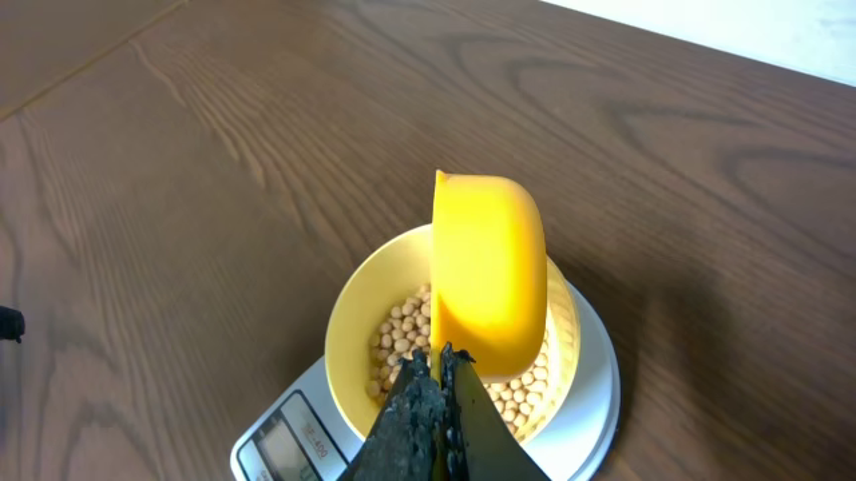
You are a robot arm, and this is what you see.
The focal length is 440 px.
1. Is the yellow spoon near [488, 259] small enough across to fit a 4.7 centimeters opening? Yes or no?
Yes
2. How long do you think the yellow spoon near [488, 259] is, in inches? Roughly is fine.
2
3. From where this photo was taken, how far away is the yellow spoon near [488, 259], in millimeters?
110
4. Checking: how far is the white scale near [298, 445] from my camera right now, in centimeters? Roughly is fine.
25
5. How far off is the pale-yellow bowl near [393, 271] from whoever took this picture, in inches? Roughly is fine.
9
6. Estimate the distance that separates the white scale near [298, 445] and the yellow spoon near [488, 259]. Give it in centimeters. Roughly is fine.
20
